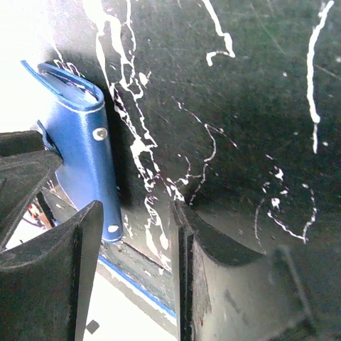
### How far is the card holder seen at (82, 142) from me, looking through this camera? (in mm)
135 mm

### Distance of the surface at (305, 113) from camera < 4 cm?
no

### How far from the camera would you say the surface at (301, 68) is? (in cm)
7.8 cm

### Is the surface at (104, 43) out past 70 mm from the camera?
yes

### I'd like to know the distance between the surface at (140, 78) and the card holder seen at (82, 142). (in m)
0.043 m

